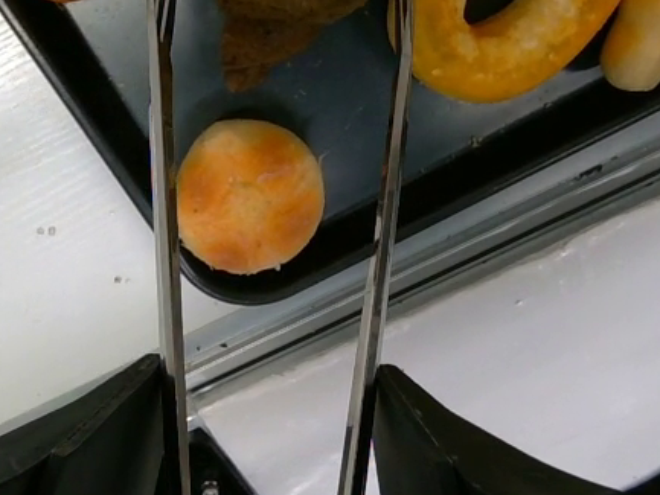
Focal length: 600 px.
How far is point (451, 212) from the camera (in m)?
0.284
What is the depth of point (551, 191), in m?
0.304
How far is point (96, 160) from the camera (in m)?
0.268
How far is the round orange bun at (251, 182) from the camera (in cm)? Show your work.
True size ≈ 6.6 cm
Edge pixels: (251, 121), (251, 273)
Size in the image = 273 - 121 = 152 px
Distance from the camera = focal length × true size / size in the image = 600 × 6.6 / 152 = 26.1 cm
